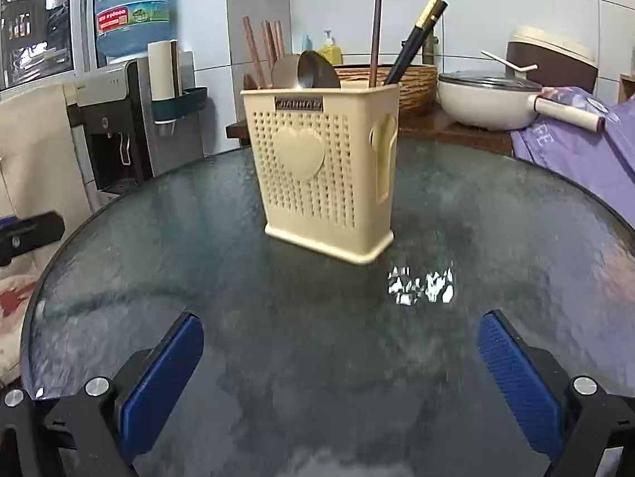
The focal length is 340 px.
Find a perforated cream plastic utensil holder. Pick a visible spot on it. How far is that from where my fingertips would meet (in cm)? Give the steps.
Where the fingertips would meet: pixel (341, 309), depth ~ 12.9 cm
Perforated cream plastic utensil holder: pixel (325, 147), depth ~ 28.0 cm
Ahead = object depth - fingertip depth = 28.0 - 12.9 = 15.1 cm
Right of the fingertips ~ -1.2 cm
Down from the fingertips ~ -9.2 cm
Straight-line distance = sqrt(ahead**2 + right**2 + down**2) = sqrt(15.1**2 + (-1.2)**2 + (-9.2)**2) = 17.7 cm
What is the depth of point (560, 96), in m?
0.68
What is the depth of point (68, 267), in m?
0.32
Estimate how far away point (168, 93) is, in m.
0.82
